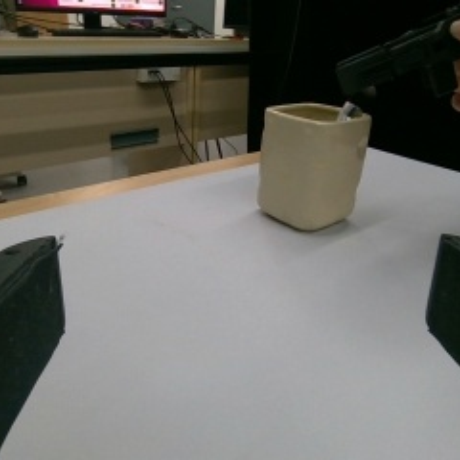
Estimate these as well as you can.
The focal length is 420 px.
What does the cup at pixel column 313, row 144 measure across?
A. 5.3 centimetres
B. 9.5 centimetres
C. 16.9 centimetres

B

